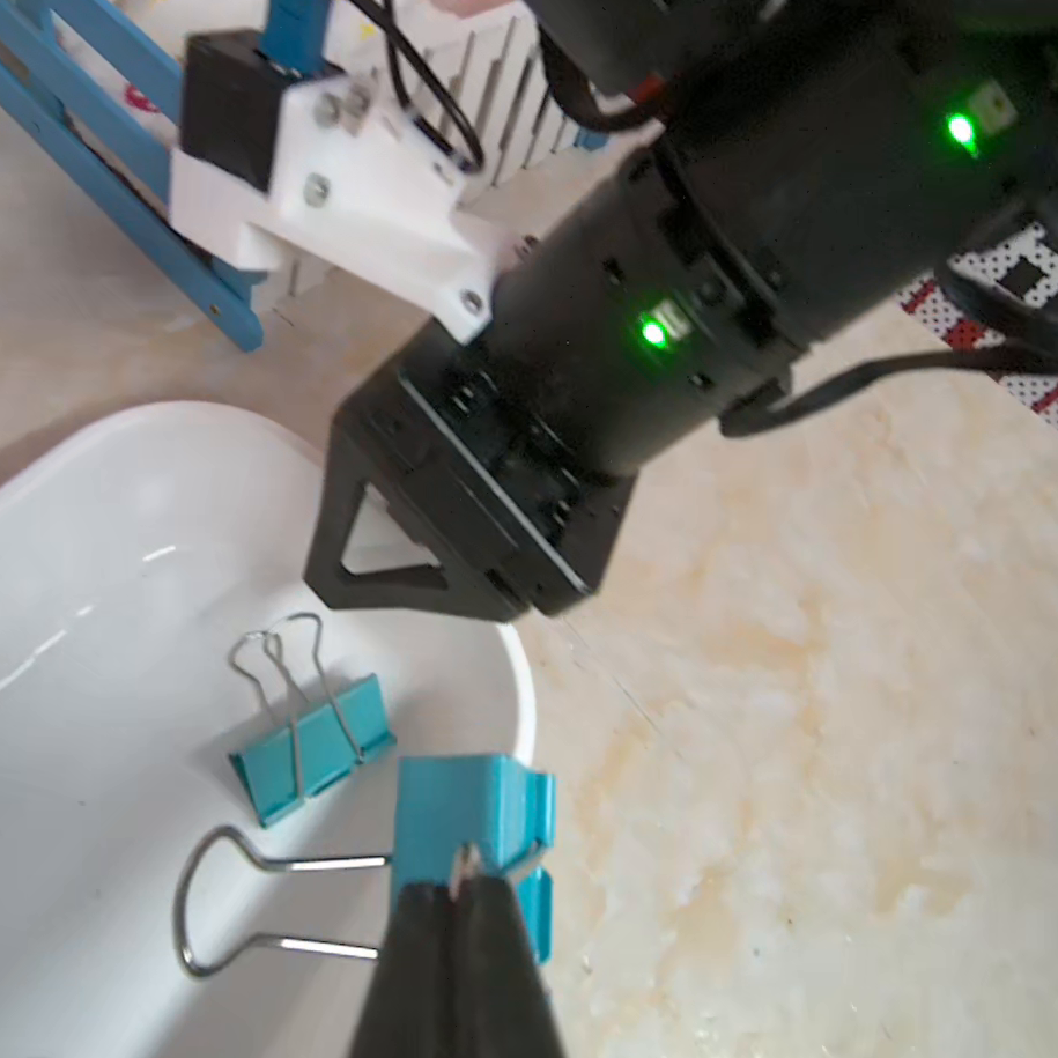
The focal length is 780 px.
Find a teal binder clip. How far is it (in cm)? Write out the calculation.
Location: (322, 744)
Edge pixels: (261, 631), (334, 784)
Size in pixels = √((334 - 261)² + (784 - 631)²) = 170 px
Actual size ≈ 5.7 cm
Depth = focal length × actual size / size in pixels = 780 × 5.7 / 170 = 26.2 cm
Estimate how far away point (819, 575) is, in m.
0.371
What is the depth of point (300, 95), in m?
0.175
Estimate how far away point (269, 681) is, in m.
0.273
